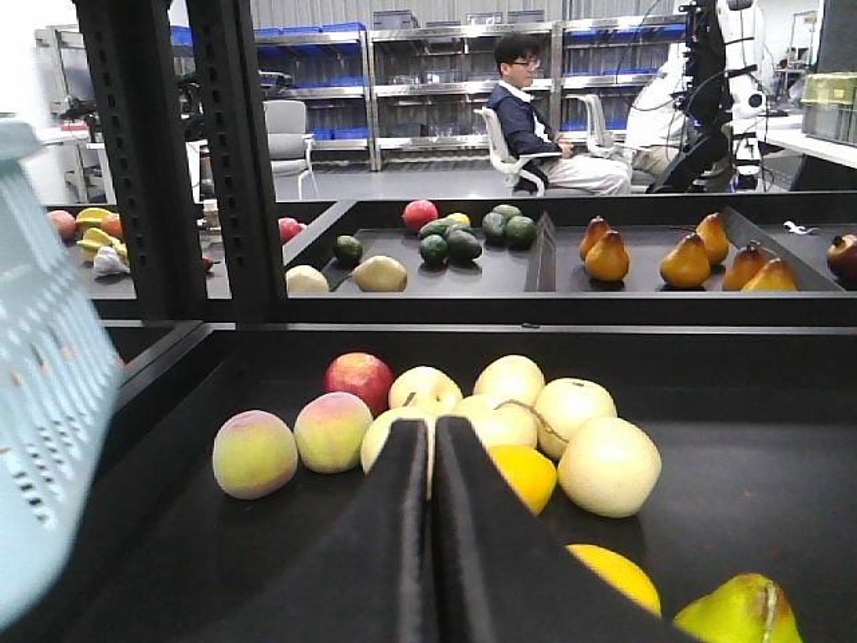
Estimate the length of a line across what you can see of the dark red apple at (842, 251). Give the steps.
Actual size ~ 6.8 cm
Edge pixels: (842, 236), (842, 277)
Apparent size = 277 - 236 = 41 px
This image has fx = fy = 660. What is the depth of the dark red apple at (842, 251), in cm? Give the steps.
Depth = focal length * actual size / apparent size = 660 * 6.8 / 41 = 109.5 cm
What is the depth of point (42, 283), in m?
0.373
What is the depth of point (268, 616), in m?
0.061
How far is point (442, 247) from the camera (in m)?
1.273
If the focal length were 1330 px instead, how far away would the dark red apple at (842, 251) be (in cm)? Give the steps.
Depth = focal length * actual size / apparent size = 1330 * 6.8 / 41 = 220.6 cm
